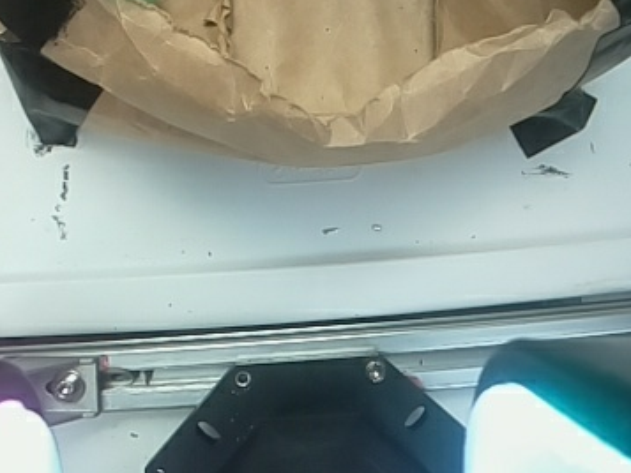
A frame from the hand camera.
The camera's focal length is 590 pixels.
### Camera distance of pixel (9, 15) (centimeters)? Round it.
It's 16cm away.

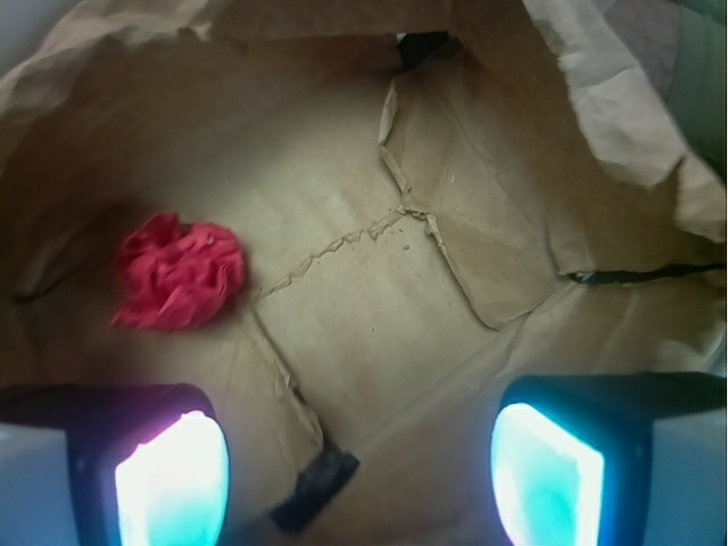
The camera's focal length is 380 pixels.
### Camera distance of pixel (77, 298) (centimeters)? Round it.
It's 18cm away.

